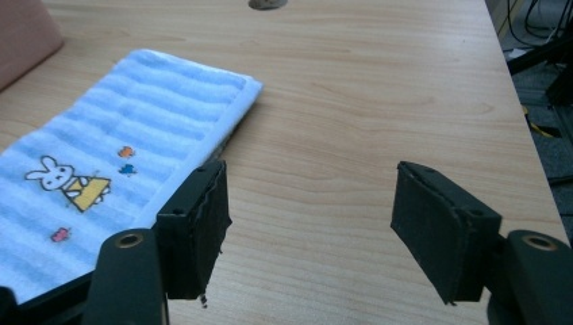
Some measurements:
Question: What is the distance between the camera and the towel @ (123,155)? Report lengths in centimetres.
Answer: Somewhere near 19.0 cm.

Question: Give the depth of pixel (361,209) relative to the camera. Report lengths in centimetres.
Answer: Around 17.3 cm.

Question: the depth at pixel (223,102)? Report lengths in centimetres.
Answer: 21.2 cm, roughly.

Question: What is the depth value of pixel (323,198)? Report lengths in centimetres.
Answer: Depth: 17.9 cm.

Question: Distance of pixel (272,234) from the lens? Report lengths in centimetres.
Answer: 16.6 cm.

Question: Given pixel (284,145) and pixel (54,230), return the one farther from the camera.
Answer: Pixel (284,145) is the farther one.

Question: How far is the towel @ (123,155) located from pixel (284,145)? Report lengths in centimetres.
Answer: It's about 10.6 cm.

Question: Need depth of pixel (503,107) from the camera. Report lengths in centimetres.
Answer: Maybe 22.1 cm.

